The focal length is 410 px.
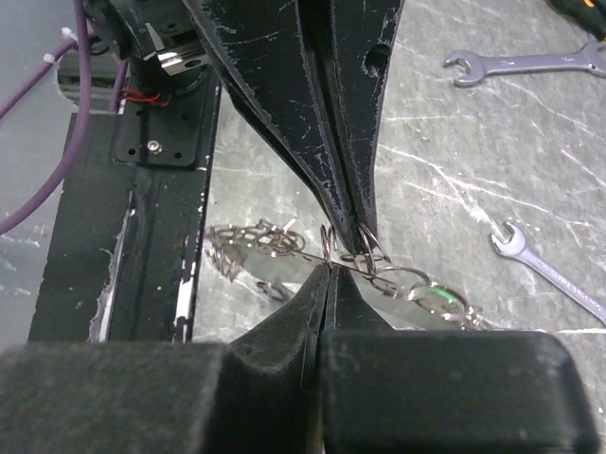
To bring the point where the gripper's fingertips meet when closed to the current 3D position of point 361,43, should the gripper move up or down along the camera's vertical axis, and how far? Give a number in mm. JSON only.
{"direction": "up", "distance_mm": 63}

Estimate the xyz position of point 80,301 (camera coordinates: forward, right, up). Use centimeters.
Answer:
(35.0, -17.7, -6.0)

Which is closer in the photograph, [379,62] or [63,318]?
[379,62]

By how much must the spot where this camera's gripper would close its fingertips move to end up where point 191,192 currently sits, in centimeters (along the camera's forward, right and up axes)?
(23.6, -11.1, 4.9)

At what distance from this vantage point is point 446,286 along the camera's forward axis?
367 millimetres

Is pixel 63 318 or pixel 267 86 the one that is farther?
pixel 63 318

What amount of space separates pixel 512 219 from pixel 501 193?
0.097 ft

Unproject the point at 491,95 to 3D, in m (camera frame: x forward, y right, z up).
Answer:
(0.434, 0.210, 0.147)

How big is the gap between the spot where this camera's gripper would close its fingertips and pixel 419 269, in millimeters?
245

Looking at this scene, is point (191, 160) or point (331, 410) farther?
point (191, 160)

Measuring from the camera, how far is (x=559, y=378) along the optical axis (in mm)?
29

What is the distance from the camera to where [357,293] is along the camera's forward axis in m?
0.112

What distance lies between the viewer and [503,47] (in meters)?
0.455

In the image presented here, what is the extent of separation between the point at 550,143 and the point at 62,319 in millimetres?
492

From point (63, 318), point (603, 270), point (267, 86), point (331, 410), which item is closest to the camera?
point (331, 410)

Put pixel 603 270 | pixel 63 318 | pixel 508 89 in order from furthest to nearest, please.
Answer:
pixel 508 89
pixel 603 270
pixel 63 318

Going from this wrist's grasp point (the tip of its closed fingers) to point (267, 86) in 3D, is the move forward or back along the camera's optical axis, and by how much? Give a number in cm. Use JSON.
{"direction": "back", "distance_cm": 4.8}

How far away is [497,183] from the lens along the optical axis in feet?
1.319

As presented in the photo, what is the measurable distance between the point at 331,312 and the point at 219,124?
1.132 ft

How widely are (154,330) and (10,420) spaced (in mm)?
338

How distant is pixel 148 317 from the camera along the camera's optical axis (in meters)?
0.351

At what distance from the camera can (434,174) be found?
15.83 inches

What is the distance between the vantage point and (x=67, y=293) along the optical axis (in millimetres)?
352

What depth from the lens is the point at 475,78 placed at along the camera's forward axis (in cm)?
43.3

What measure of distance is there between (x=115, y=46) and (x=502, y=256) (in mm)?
370

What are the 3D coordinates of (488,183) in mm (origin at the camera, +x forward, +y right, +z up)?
(402, 190, 44)

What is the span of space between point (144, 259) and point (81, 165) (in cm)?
10.4
